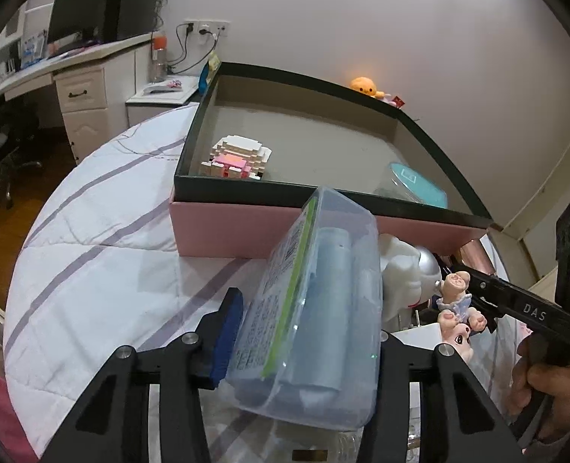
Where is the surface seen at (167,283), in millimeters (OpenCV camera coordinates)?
(-65, 29, 115)

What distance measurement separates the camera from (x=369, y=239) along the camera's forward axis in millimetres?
95

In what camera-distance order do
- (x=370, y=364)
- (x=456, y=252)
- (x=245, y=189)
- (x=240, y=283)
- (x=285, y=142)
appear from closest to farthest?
(x=370, y=364) → (x=245, y=189) → (x=240, y=283) → (x=456, y=252) → (x=285, y=142)

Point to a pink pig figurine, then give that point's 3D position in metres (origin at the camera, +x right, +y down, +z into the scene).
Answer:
(457, 310), at (0.117, 0.053, 0.118)

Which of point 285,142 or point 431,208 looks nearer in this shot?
point 431,208

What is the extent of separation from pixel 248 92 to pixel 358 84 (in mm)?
991

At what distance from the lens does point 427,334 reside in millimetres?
104

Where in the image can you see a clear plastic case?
(318, 306)

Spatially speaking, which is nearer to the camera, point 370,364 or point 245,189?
point 370,364

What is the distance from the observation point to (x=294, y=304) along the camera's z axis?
7.0 cm

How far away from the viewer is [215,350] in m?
0.070

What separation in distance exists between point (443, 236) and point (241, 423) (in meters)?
0.193

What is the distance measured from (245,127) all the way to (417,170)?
0.234m

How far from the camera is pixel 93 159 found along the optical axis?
0.152 meters

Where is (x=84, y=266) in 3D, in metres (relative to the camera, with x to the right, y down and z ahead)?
(-0.121, 0.021, 0.101)

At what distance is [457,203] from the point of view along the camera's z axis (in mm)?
217

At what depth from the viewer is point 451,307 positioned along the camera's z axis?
119mm

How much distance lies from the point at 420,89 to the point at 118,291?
1.594 m

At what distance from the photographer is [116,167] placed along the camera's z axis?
15.3 centimetres
